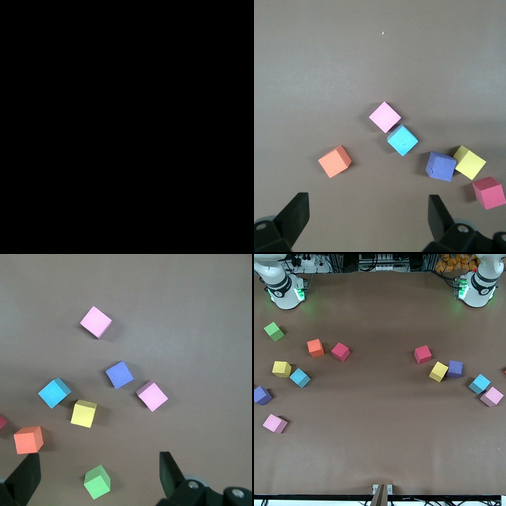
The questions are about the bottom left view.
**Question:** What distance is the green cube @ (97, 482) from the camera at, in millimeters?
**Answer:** 613 mm.

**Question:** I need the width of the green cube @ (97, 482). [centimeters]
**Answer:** 8.1 cm.

